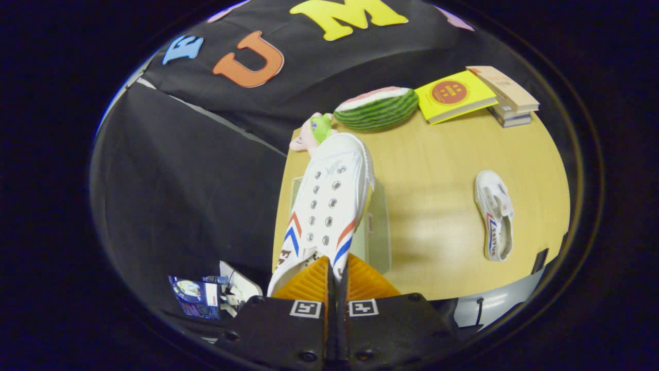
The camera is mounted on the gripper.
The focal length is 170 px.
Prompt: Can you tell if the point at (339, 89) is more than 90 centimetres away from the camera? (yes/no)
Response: No.

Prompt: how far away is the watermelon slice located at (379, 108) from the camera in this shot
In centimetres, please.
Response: That's 42.7 centimetres.

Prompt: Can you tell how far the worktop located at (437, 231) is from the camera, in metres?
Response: Roughly 0.340 metres from the viewpoint.

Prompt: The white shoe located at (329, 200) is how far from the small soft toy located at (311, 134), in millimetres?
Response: That's roughly 502 millimetres.

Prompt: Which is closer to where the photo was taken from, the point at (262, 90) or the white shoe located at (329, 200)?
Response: The white shoe located at (329, 200).

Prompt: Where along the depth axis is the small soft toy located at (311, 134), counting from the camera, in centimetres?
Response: The camera is 57.9 centimetres from the small soft toy located at (311, 134).

